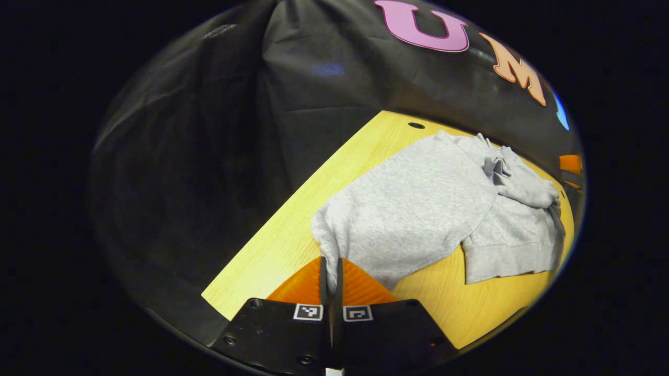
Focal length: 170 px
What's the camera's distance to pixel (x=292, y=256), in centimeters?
15.4 cm
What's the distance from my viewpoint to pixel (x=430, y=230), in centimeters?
15.3 cm
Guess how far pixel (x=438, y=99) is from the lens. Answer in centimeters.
41.1 cm
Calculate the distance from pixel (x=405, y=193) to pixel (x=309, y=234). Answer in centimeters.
13.1 cm
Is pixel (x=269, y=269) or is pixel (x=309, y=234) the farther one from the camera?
pixel (x=309, y=234)
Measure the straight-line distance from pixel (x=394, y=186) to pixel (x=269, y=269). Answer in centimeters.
18.8 cm
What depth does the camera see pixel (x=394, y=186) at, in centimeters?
21.2 cm
